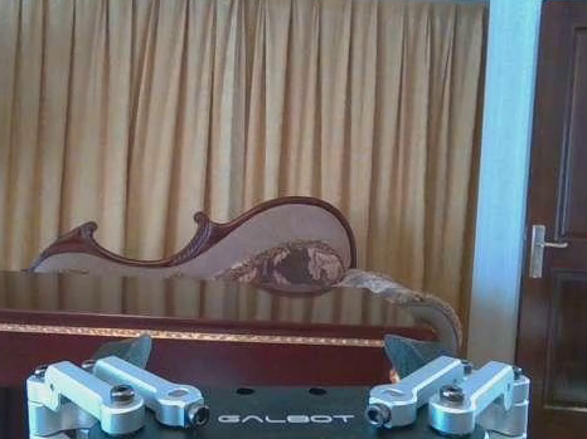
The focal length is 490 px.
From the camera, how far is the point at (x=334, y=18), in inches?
124.4 inches
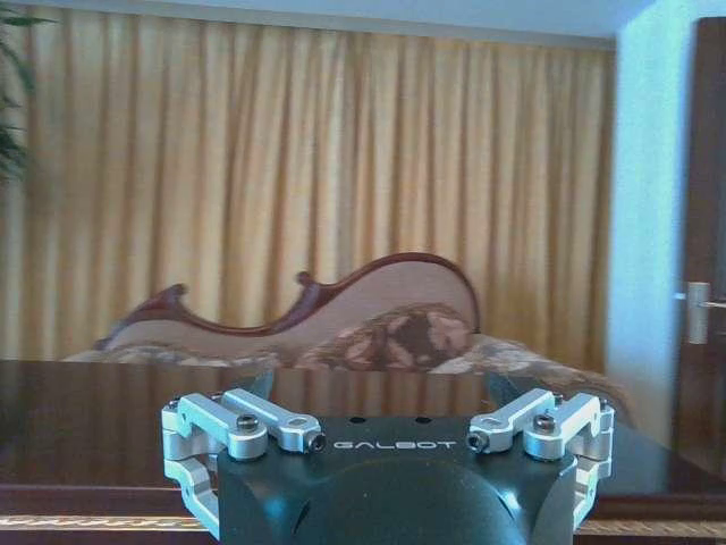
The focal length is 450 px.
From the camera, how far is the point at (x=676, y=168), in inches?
71.6 inches
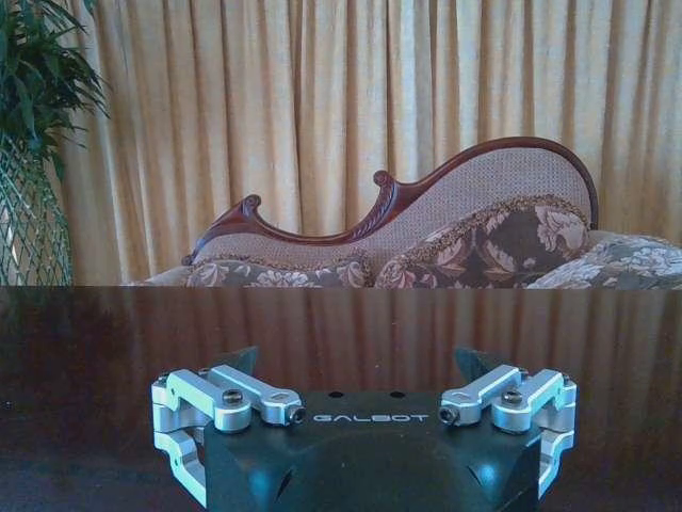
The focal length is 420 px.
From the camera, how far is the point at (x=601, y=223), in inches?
82.5 inches
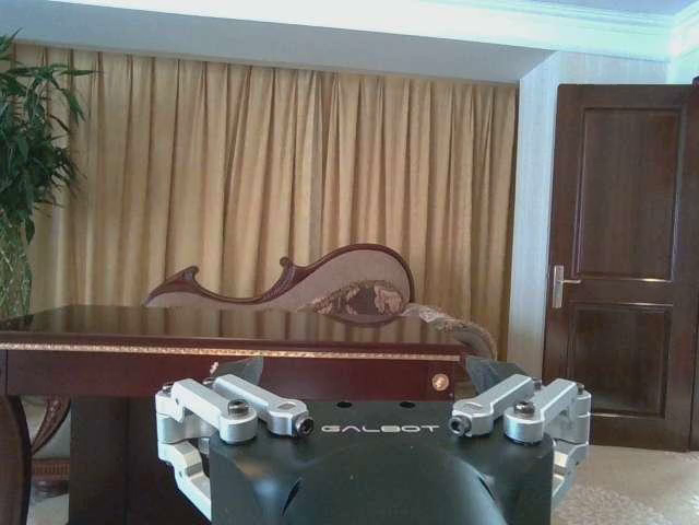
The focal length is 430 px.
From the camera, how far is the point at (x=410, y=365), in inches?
42.3 inches
